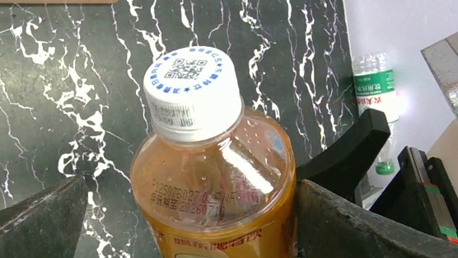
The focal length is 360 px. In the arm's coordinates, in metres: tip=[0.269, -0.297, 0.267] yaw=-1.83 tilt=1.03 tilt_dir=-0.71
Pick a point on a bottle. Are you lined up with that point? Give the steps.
Bottle: pixel (213, 164)
Where the gripper would land if it went straight down: (189, 188)
Offset right in the picture: about -0.007 m, after correcting for the viewing angle (in raw pixels, the point is right of the landing spot)
Offset up in the picture: about 0.012 m
Picture right, in the arm's axes = (cos(yaw), sin(yaw)) = (cos(-1.83), sin(-1.83)) = (-0.256, -0.967)
Picture up, in the arm's axes = (-sin(yaw), cos(yaw)) = (0.967, -0.256)
Move = offset right * picture right + offset up * picture up = -0.007 * (-0.256, -0.967) + 0.012 * (0.967, -0.256) = (0.013, 0.004) m
New position = tip + move = (0.269, -0.297) + (0.013, 0.004) = (0.282, -0.293) m
Length of the move = sqrt(0.013^2 + 0.004^2) = 0.014 m
Lined up (within 0.02 m)? 0.014 < 0.02, so yes
